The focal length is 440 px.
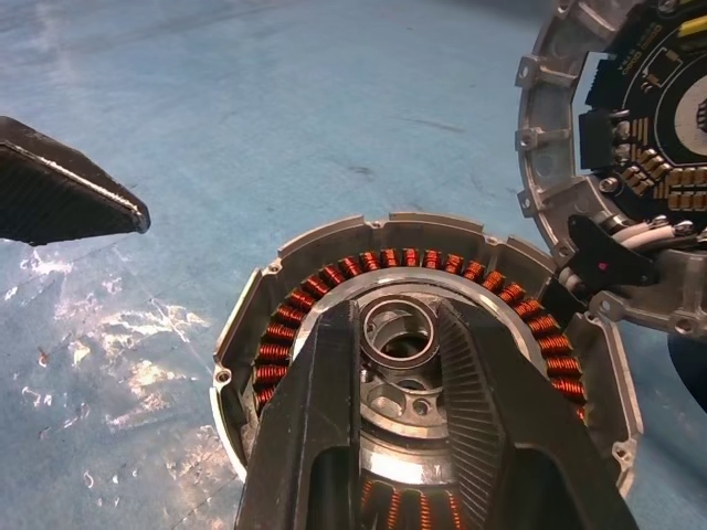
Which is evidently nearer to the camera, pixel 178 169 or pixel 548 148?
pixel 548 148

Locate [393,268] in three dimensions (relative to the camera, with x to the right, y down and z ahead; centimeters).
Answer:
(1.2, 0.0, 11.8)

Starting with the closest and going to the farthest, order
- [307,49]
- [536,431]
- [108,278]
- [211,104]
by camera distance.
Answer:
[536,431]
[108,278]
[211,104]
[307,49]

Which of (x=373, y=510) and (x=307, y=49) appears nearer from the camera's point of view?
(x=373, y=510)

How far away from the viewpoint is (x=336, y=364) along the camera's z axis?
72 mm

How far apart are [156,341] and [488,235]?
0.110 meters

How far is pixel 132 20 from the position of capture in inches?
15.13

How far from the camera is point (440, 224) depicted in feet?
0.414

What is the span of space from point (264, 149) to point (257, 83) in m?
0.086

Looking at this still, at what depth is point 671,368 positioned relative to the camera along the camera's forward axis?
13.8 centimetres

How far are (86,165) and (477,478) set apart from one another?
0.097 meters

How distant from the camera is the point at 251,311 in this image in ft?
0.361

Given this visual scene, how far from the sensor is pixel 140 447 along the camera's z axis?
0.118m

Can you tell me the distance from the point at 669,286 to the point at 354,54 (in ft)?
0.965

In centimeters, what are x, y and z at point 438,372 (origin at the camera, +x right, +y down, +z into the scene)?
(2.1, 2.5, 10.2)

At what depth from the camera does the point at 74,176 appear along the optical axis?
88 millimetres

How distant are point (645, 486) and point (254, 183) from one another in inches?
7.11

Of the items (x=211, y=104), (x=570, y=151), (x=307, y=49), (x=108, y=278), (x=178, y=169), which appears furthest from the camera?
(x=307, y=49)

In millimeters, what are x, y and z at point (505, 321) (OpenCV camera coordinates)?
(39, 13, 107)

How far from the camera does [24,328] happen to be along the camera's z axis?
14.5cm

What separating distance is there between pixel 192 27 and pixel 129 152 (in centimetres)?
21.2

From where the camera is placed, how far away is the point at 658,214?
0.316 feet

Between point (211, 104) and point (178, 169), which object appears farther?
point (211, 104)
